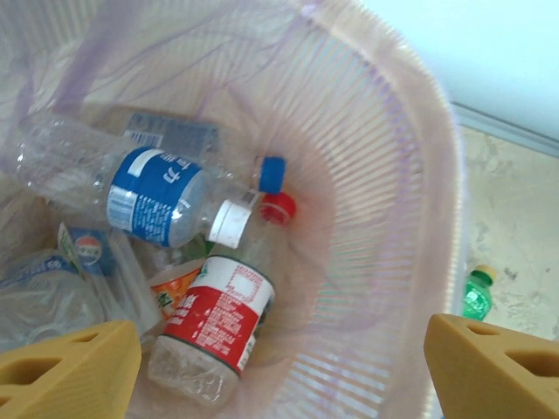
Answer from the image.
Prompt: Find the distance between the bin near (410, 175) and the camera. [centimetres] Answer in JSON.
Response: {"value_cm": 18.2}

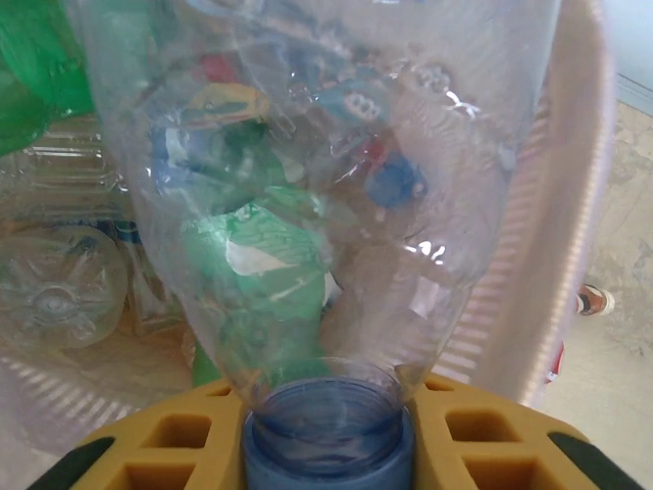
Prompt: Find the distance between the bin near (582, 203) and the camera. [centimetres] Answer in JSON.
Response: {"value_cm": 13.1}

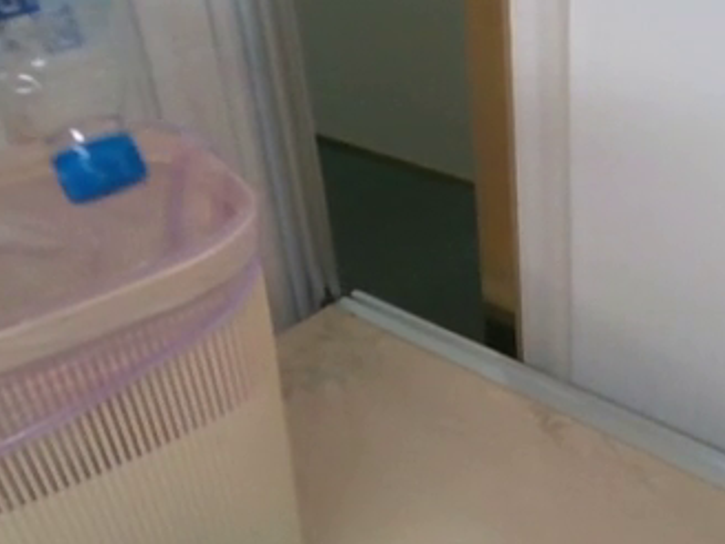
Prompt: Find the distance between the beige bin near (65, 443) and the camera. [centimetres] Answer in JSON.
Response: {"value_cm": 45.7}

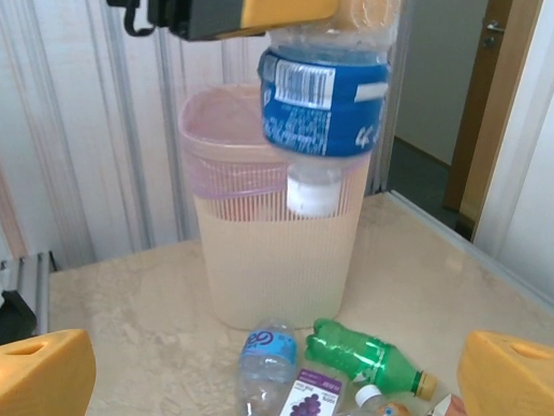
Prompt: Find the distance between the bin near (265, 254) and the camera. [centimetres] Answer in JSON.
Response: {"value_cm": 53.0}

